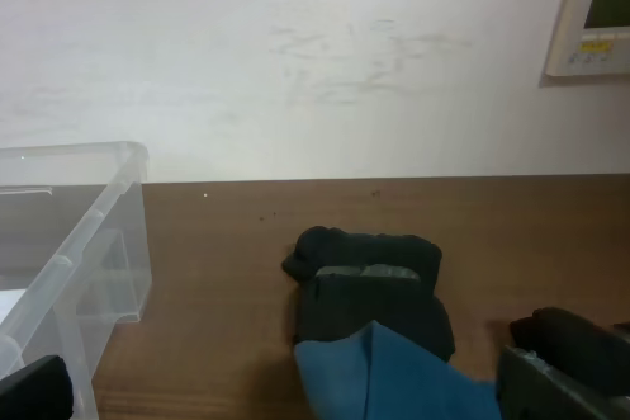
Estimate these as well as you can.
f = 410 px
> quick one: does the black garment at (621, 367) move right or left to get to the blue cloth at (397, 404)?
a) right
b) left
b
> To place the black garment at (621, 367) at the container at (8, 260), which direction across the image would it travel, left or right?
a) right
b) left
b
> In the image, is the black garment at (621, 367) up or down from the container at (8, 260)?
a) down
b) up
a
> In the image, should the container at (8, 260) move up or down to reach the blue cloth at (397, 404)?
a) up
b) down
b
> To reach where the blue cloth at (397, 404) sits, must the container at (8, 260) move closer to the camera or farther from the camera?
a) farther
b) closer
b
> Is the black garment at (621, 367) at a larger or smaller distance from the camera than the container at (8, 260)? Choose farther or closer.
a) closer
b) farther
a
